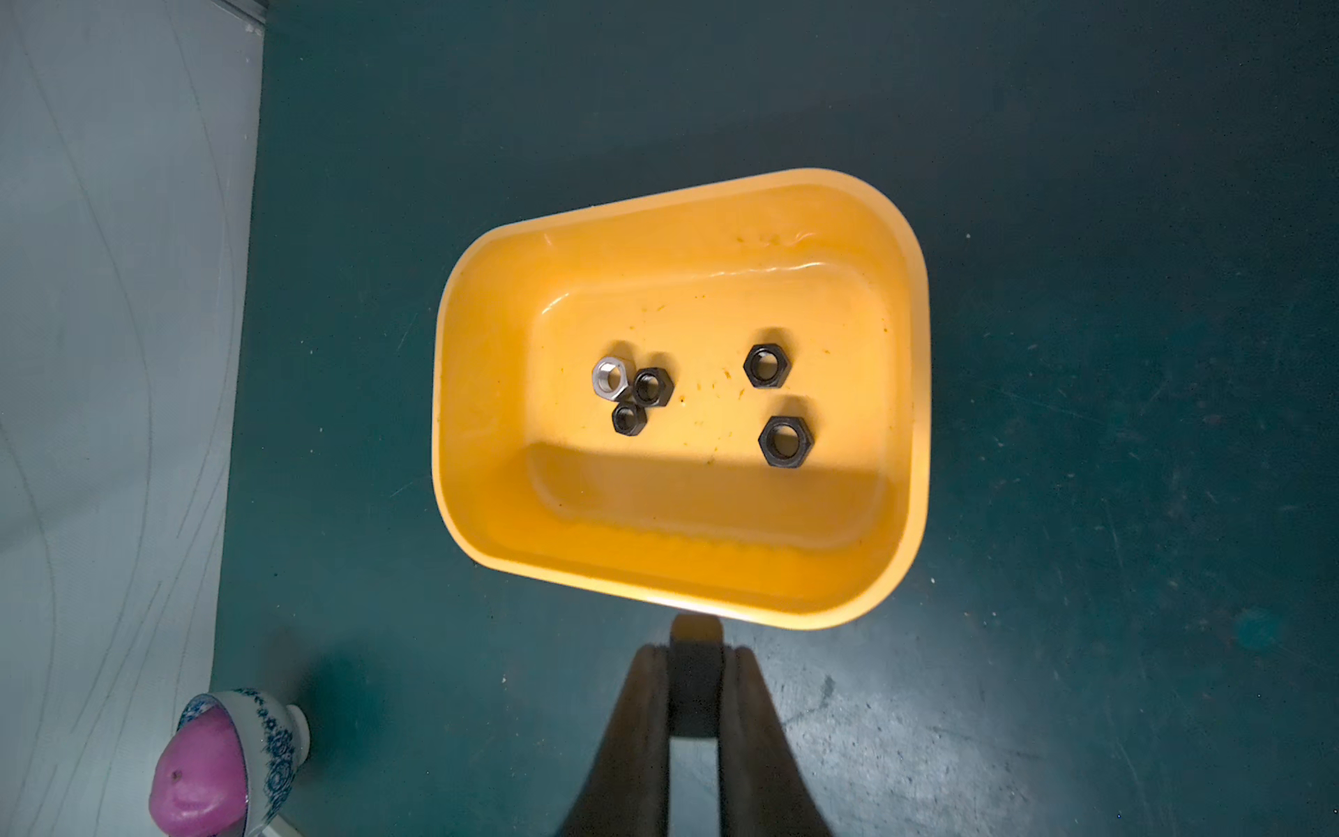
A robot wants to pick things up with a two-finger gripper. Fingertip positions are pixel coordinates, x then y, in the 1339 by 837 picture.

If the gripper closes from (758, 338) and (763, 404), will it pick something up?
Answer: Yes

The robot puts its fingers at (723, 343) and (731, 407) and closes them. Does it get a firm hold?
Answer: No

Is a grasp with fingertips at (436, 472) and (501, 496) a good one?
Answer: No

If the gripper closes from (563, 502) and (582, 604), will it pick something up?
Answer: No

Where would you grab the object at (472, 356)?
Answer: [[710, 517], [789, 657]]

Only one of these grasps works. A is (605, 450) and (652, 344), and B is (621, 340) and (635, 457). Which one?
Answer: B

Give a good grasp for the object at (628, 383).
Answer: [[623, 453], [642, 343]]

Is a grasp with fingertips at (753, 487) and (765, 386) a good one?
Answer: No

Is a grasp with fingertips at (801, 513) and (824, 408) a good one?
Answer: No

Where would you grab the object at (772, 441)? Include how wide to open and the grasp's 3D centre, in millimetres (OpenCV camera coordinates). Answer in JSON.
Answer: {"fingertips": [[778, 488], [799, 392]], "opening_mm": 47, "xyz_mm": [55, 14, 241]}

